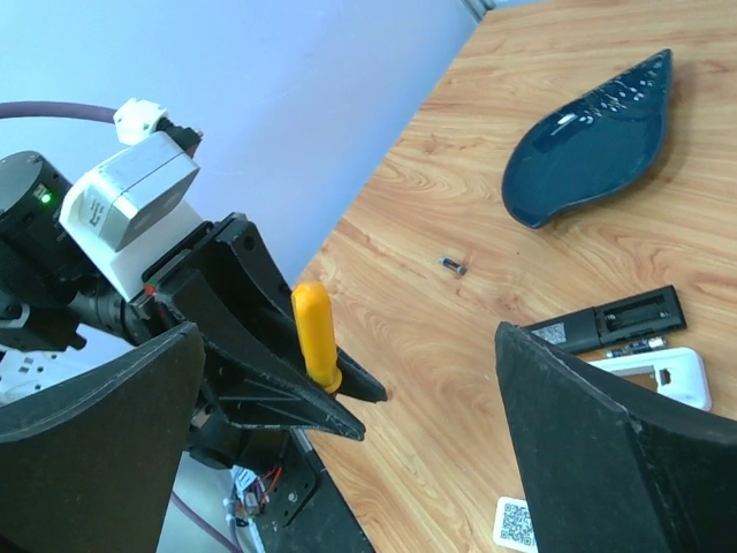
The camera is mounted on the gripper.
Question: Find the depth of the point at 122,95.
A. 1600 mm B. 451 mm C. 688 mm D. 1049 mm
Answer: C. 688 mm

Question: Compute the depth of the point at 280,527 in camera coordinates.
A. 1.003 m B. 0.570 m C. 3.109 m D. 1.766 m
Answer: B. 0.570 m

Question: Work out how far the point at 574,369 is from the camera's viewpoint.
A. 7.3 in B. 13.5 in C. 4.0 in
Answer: C. 4.0 in

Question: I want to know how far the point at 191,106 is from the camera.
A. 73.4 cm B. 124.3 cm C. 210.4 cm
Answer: A. 73.4 cm

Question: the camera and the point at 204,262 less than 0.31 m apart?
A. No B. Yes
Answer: B. Yes

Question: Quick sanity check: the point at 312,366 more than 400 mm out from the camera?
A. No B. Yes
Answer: A. No

